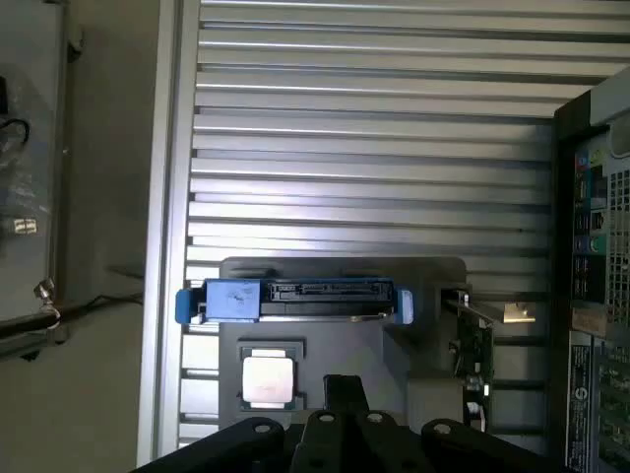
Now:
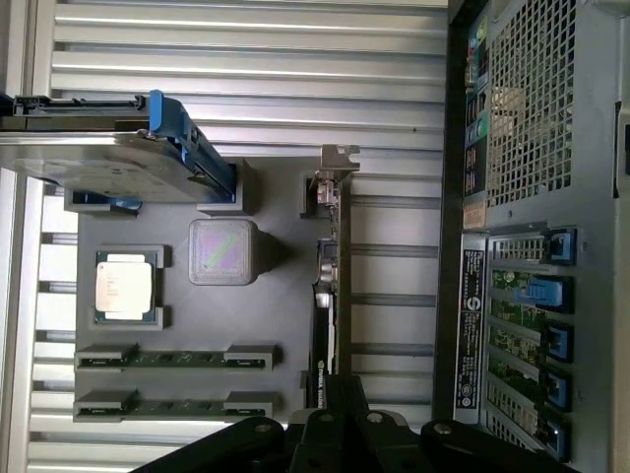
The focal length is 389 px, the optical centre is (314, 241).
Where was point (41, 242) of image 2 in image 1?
[183, 333]
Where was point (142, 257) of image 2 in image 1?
[283, 352]
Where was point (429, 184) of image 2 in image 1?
[535, 279]
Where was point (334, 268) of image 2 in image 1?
[486, 384]
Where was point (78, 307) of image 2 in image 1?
[221, 394]
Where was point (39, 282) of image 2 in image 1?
[182, 369]
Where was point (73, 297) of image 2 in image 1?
[215, 383]
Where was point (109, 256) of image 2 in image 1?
[253, 351]
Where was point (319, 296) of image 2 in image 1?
[469, 405]
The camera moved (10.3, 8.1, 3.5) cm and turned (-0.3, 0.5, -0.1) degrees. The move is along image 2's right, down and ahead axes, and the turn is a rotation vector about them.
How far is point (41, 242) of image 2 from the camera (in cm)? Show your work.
Match in image 1: (183, 333)
Lens distortion: small
Without the rotation = (183, 333) rotated by (0.3, -0.5, 0.1) degrees = (179, 331)
Disparity in x = 179 - 41 = 138 px
Pixels from centre = 179 - 314 = -135 px
Depth = (focal length * move right - pixels from centre * move ahead) / disparity = (389 * 10.3 - (-135) * 3.5) / 138 = (4006.7 - (-472.5)) / 138 = 4479.2 / 138 = 32.5 cm
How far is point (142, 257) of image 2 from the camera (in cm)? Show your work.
Match in image 1: (283, 352)
Lens distortion: small
Without the rotation = (283, 352) rotated by (0.3, -0.5, 0.1) degrees = (279, 350)
Disparity in x = 279 - 142 = 137 px
Pixels from centre = 279 - 314 = -35 px
Depth = (focal length * move right - pixels from centre * move ahead) / disparity = (389 * 10.3 - (-35) * 3.5) / 137 = (4006.7 - (-122.5)) / 137 = 4129.2 / 137 = 30.1 cm
